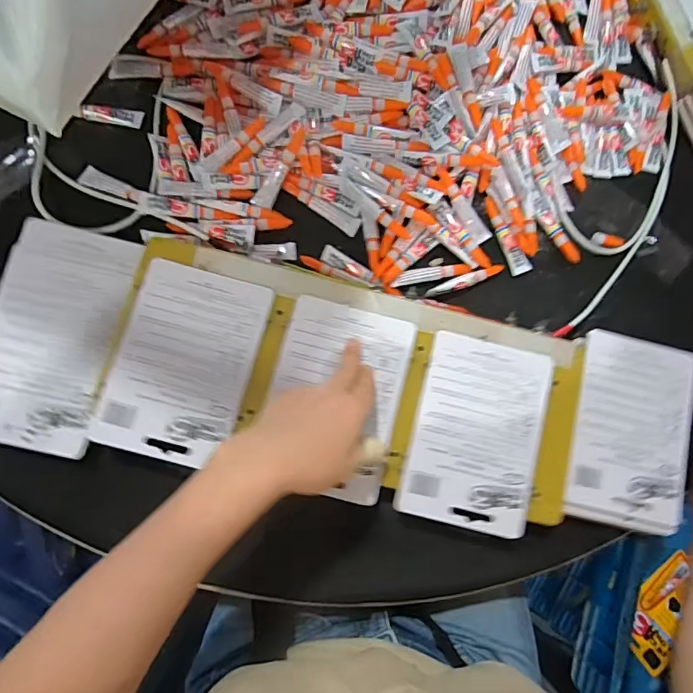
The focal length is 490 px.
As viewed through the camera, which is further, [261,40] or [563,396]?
[261,40]

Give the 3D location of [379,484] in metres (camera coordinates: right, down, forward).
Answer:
(0.029, 0.119, 0.409)

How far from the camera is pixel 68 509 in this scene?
1.432 ft

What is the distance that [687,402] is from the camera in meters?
0.437

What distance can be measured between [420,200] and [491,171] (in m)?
0.087

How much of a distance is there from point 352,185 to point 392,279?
0.101m

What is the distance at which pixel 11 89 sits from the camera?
336 mm

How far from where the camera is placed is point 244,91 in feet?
1.664

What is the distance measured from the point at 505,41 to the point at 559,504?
49.0 centimetres

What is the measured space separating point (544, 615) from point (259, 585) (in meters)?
0.884

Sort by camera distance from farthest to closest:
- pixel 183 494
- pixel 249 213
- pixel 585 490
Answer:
pixel 249 213, pixel 585 490, pixel 183 494

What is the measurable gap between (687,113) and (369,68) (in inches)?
14.21

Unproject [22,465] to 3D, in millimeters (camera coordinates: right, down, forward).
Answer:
(-274, 103, 440)

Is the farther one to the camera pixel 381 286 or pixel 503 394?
pixel 381 286

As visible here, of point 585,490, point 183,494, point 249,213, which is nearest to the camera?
point 183,494

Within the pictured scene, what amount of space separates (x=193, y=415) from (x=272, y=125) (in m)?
0.292

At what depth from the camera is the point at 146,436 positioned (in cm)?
41.8

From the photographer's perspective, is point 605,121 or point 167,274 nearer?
point 167,274

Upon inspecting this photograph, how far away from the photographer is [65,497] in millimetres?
435

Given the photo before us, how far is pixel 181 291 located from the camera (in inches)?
17.60

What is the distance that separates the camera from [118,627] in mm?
276

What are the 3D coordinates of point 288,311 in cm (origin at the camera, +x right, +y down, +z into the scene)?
(-5.0, -3.0, 44.3)

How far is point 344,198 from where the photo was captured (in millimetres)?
503
